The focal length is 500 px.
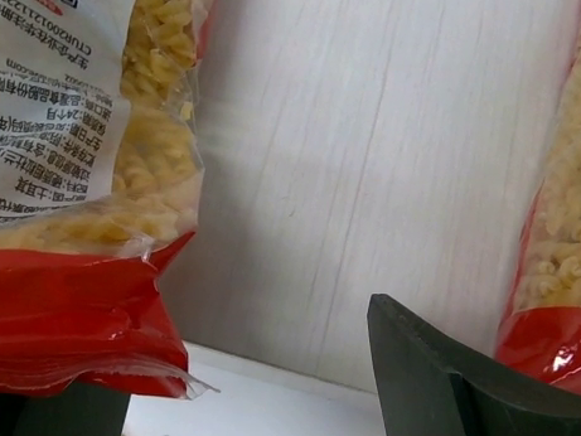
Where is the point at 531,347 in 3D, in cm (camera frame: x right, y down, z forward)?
(6.7, 3.6, 13.7)

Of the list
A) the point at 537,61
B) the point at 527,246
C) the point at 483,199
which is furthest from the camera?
the point at 537,61

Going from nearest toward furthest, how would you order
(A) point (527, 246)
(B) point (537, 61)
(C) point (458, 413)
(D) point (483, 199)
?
1. (C) point (458, 413)
2. (A) point (527, 246)
3. (D) point (483, 199)
4. (B) point (537, 61)

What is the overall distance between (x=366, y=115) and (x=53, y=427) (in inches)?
5.85

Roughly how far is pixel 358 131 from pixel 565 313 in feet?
0.31

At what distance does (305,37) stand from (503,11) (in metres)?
0.09

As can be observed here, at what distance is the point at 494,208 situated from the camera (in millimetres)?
187

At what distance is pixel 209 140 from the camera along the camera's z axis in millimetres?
178

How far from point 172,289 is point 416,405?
0.294ft

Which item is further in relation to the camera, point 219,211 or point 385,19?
point 385,19

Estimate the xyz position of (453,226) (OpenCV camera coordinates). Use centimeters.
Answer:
(5.9, 0.3, 18.2)

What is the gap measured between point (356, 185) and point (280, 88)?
47 mm

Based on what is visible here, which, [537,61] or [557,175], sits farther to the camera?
[537,61]

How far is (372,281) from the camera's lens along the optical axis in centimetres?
17.1

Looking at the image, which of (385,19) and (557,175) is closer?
(557,175)

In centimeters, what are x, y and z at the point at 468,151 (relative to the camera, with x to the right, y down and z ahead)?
(6.8, -2.5, 19.3)

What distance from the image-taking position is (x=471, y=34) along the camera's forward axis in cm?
21.1

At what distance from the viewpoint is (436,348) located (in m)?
0.10

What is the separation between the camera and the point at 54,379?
7.7cm

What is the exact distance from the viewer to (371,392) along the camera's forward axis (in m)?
0.16

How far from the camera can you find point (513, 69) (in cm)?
20.8

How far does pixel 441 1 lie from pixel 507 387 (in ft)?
0.60

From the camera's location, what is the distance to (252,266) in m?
0.17
